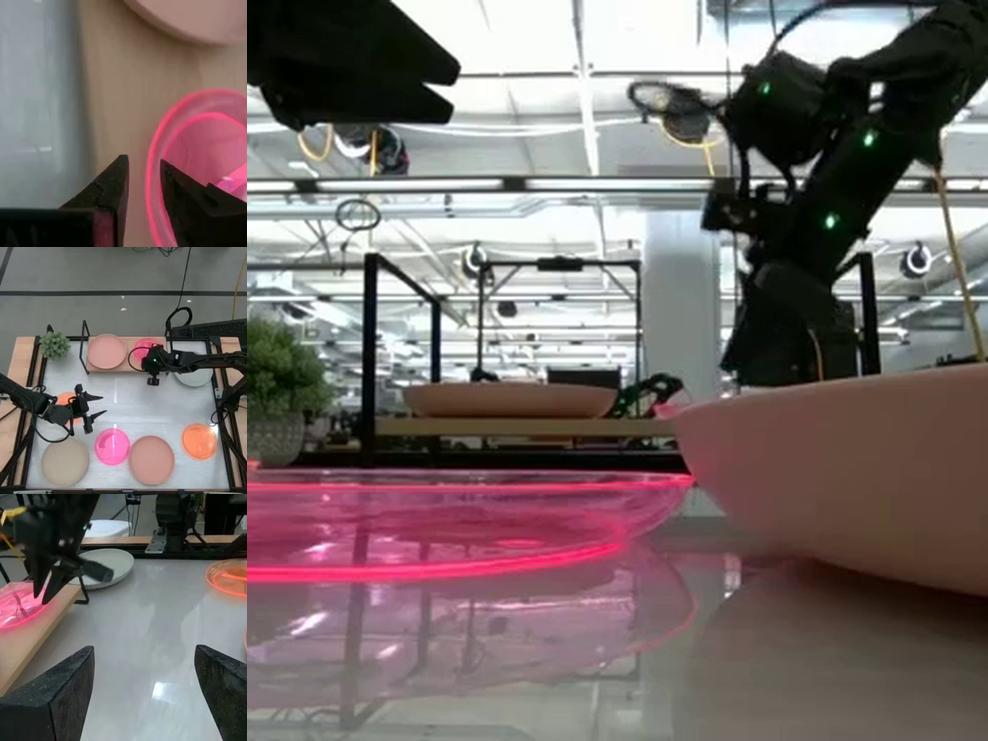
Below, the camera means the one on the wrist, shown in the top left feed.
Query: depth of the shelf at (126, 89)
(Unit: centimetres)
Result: 16 cm
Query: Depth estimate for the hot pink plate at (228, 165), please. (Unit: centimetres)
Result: 18 cm
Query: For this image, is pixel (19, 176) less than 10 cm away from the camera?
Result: no
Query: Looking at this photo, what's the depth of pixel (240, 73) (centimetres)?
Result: 21 cm
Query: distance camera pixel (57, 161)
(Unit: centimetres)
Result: 18 cm
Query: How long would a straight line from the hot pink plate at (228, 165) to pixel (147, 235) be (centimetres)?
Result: 9 cm
